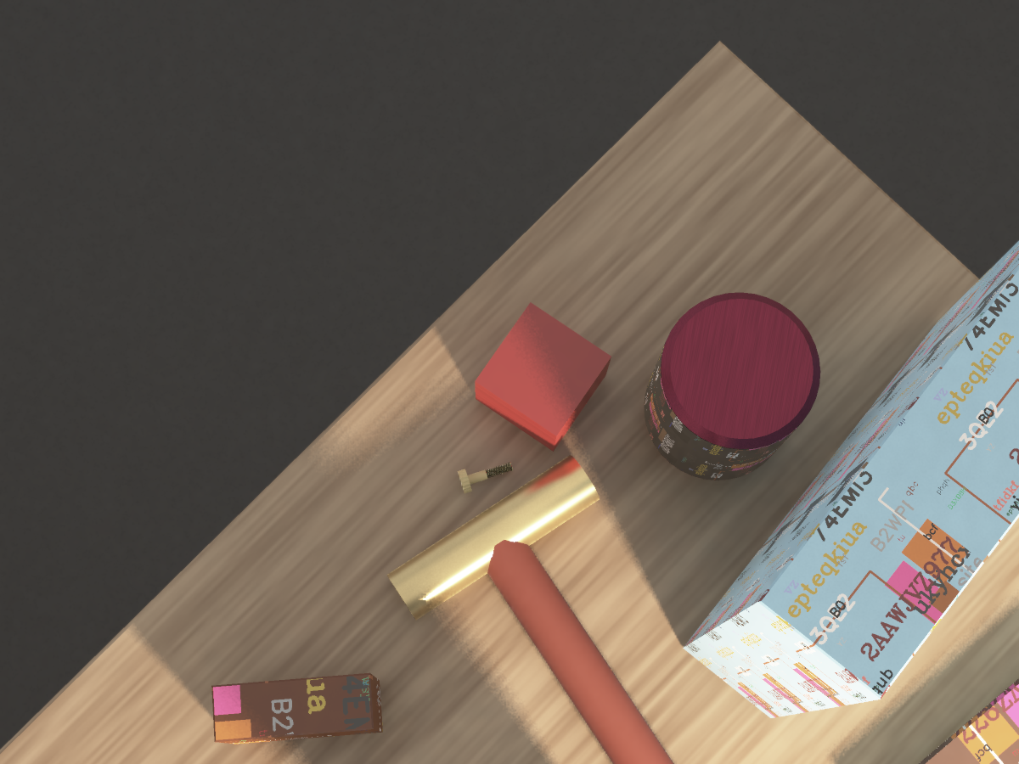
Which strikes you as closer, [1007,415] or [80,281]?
[1007,415]

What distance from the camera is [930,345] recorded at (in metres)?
0.93

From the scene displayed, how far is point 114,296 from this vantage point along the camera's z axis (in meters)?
1.99

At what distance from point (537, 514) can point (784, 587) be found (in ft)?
0.92

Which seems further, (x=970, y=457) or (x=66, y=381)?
(x=66, y=381)

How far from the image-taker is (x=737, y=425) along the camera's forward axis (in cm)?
91.5

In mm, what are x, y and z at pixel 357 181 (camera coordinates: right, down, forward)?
(-153, -202, 2013)

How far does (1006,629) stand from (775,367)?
204 mm

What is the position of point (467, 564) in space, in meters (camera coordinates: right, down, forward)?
(-0.021, 0.090, 0.987)

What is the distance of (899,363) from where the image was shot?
1.03 m

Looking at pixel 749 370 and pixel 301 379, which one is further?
pixel 301 379

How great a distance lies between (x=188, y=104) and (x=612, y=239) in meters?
1.07

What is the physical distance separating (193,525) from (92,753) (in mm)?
959

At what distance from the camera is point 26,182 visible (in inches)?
79.09

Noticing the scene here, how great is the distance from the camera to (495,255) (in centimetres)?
199.9

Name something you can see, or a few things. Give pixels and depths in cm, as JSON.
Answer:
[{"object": "cube", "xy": [542, 376], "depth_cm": 98.2}, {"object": "bolt", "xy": [481, 475], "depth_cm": 101.2}]

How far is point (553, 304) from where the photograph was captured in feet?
3.41

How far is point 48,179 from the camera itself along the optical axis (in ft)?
6.59
